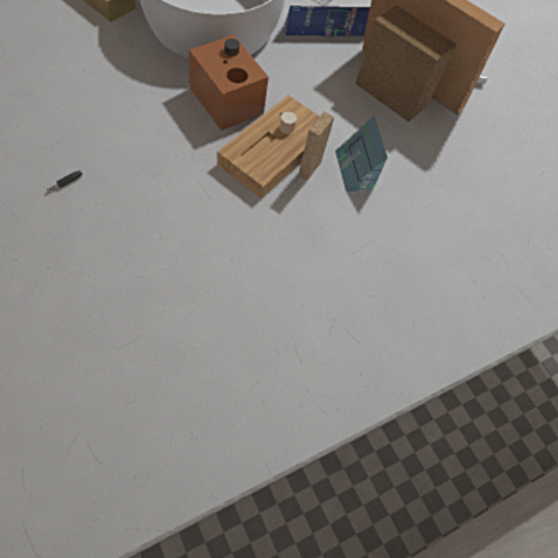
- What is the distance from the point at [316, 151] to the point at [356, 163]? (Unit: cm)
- 5.9 centimetres
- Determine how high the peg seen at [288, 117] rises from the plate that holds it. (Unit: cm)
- 1.8 centimetres
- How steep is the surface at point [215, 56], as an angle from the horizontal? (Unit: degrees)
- 0°
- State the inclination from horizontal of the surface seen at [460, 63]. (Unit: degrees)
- 80°
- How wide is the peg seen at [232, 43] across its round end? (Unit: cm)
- 1.8 centimetres
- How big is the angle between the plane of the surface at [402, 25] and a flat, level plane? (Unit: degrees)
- 0°
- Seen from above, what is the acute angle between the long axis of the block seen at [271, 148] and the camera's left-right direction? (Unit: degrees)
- 50°
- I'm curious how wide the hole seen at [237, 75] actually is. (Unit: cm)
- 2.5 centimetres
